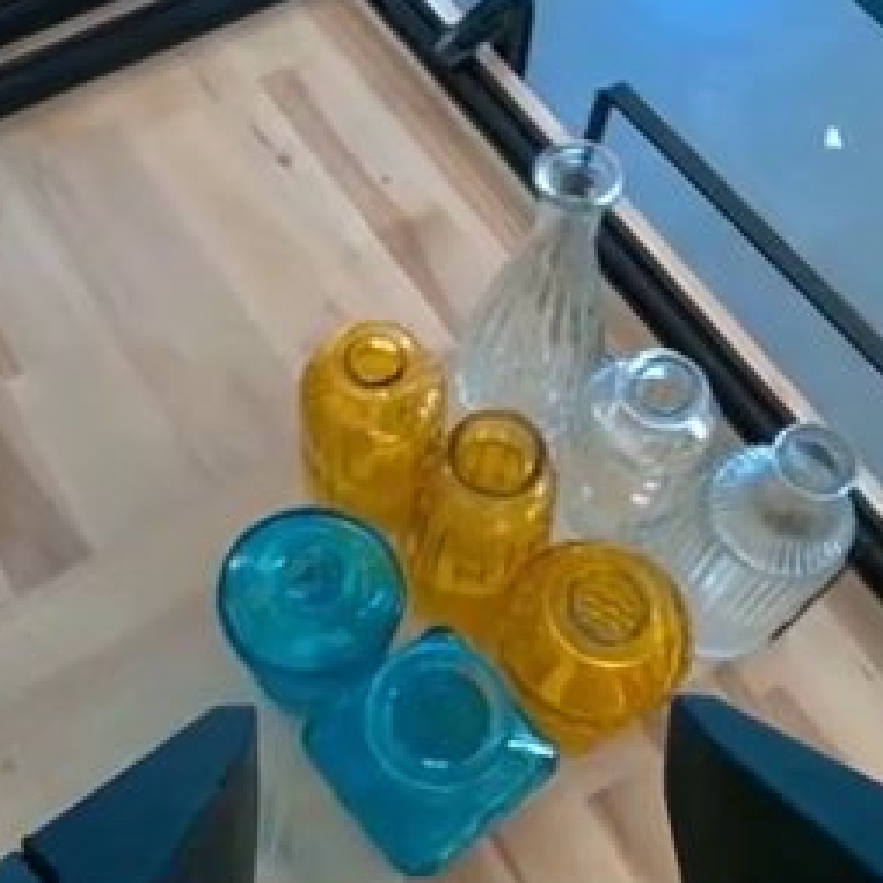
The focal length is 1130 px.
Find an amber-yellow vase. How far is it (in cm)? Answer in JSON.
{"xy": [596, 627], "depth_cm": 39.7}
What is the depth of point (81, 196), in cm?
65.4
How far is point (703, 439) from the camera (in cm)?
44.1
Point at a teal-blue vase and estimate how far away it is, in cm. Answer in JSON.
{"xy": [432, 759], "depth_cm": 35.0}
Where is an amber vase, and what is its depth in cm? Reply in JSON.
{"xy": [481, 526], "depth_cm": 41.7}
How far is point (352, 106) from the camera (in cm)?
68.7
